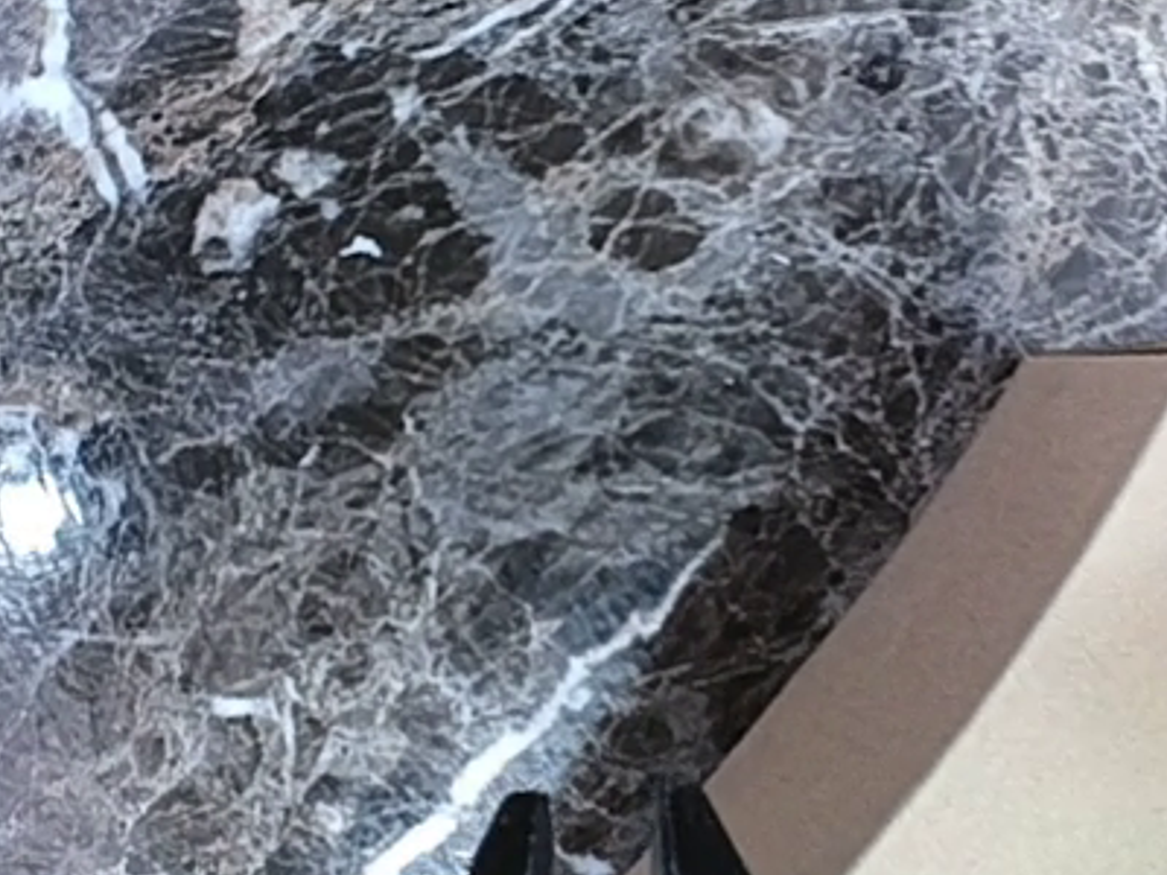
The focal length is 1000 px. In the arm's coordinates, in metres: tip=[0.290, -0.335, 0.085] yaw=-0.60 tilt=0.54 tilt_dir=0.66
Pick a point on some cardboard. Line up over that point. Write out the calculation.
Cardboard: pixel (1045, 774)
Going straight down, the gripper lands at: (526, 656)
Offset right in the image ~ 0.068 m
Offset up in the image ~ -0.011 m
Image right, in the arm's axes = (cos(yaw), sin(yaw)) = (cos(-0.60), sin(-0.60)) = (0.825, -0.565)
Image up, in the arm's axes = (-sin(yaw), cos(yaw)) = (0.565, 0.825)
Move = offset right * image right + offset up * image up = 0.068 * (0.825, -0.565) + (-0.011) * (0.565, 0.825) = (0.050, -0.047) m
Goal = tip + move = (0.290, -0.335) + (0.050, -0.047) = (0.340, -0.382) m
Distance to move = sqrt(0.050**2 + (-0.047)**2) = 0.069 m
Lined up to begin with (within 0.02 m)? 0.069 >= 0.02, so no
